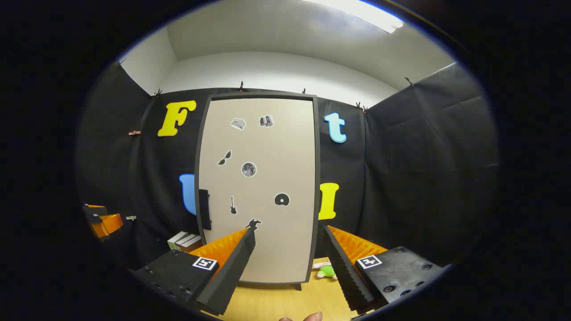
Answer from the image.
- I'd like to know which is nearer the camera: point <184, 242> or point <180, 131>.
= point <184, 242>
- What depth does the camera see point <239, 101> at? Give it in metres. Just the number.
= 0.417
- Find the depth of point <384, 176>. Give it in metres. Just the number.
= 0.846
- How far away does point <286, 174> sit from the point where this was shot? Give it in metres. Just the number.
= 0.397
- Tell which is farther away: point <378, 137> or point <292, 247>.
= point <378, 137>
